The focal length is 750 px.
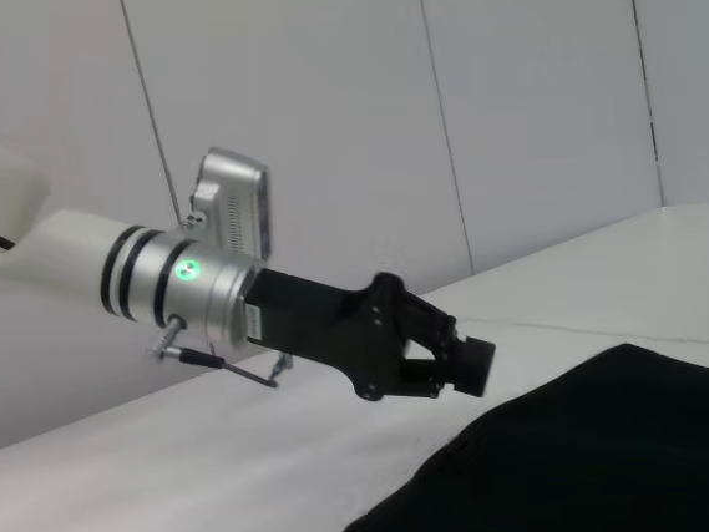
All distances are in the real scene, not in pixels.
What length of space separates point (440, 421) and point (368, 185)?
0.52 meters

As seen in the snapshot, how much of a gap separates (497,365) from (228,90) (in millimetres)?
478

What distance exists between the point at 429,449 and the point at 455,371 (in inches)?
2.67

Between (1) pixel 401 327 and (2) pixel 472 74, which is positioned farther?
(2) pixel 472 74

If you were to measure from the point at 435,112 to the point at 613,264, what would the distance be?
1.040 ft

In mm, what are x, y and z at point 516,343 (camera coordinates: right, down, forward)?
(146, 70, 678)

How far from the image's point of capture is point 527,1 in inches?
43.08

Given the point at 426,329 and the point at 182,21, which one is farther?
the point at 182,21

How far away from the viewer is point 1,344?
78.4 centimetres

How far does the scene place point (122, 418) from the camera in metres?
0.72

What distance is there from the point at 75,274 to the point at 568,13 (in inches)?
35.89

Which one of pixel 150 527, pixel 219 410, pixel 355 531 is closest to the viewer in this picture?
pixel 355 531

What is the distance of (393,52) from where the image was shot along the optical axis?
100.2 cm

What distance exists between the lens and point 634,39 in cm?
118.3

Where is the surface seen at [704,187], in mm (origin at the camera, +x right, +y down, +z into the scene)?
(544, -122, 1167)

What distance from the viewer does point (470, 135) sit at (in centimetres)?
107.1

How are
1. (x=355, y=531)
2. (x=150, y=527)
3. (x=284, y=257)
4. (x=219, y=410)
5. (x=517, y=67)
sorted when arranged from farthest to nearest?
(x=517, y=67) → (x=284, y=257) → (x=219, y=410) → (x=150, y=527) → (x=355, y=531)

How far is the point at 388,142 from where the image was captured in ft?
3.30

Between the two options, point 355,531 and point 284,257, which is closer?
point 355,531

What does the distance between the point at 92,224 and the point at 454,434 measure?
0.27 meters

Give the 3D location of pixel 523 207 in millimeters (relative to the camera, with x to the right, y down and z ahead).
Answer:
(253, -88, 1122)

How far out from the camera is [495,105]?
3.559ft

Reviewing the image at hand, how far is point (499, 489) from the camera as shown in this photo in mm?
409
